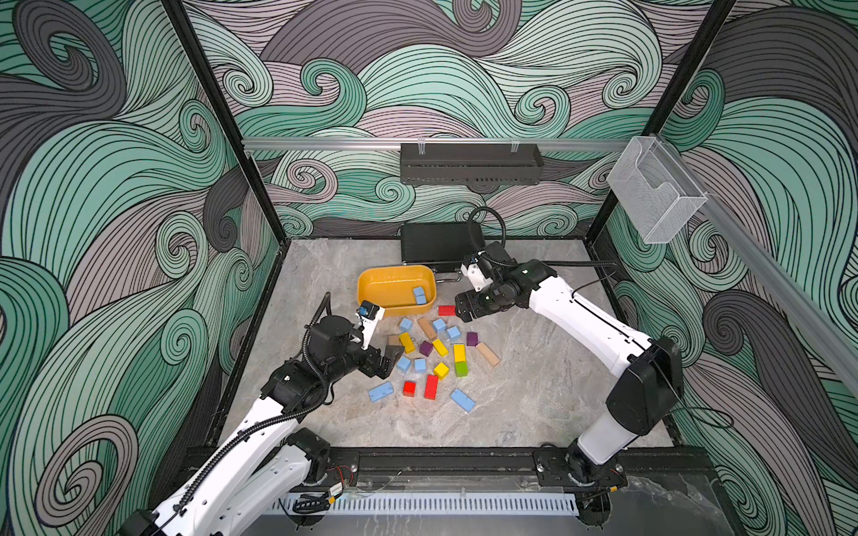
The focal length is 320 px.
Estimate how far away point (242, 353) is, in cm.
99.5
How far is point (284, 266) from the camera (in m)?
1.152
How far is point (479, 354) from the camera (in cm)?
93.6
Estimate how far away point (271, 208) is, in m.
1.157
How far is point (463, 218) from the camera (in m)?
1.226
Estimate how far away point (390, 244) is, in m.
1.228
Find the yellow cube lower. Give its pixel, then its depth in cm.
(441, 370), 88.3 cm
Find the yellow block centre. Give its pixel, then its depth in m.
(443, 350), 0.938 m
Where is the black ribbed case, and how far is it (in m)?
(438, 230), 1.209 m
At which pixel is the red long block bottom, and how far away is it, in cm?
(431, 387), 87.4 cm
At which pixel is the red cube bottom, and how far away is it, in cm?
(408, 388), 85.9 cm
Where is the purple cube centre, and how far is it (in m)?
(425, 347), 0.930 m
